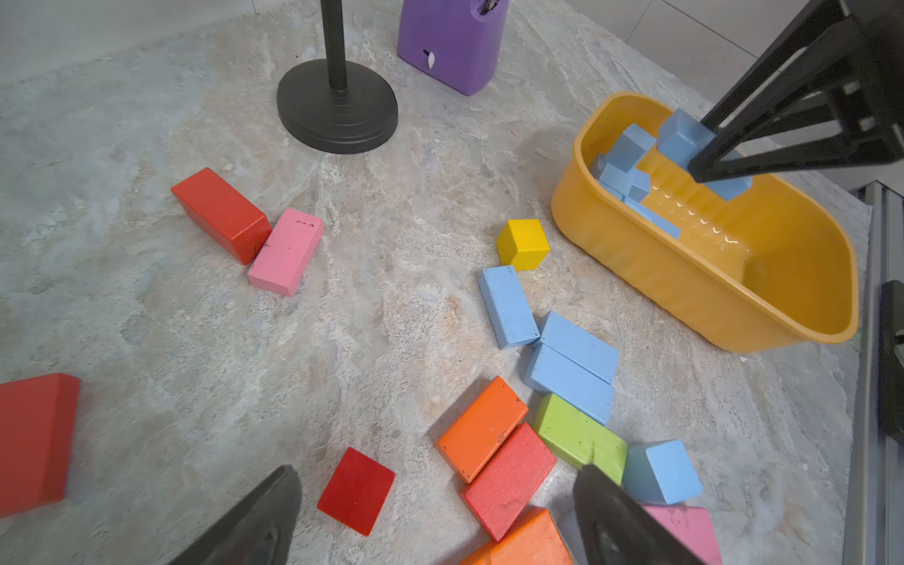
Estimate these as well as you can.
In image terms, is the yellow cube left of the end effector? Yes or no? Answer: no
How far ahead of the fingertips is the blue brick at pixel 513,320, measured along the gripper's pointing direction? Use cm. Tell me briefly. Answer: Still 13.3 cm.
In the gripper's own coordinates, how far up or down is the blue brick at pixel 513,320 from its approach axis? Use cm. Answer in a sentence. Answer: The TCP, moving up or down in the end effector's frame to center on the blue brick at pixel 513,320, needs to go 3.2 cm down.
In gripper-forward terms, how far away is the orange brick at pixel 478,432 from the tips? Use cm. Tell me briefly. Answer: About 7.3 cm, forward only.
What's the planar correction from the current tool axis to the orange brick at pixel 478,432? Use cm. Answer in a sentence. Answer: It's 2.3 cm to the right and 6.9 cm down in the gripper's frame.
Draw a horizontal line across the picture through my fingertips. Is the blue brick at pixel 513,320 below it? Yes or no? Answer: No.
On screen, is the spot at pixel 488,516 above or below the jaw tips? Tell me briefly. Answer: In the photo, the spot at pixel 488,516 is below the jaw tips.
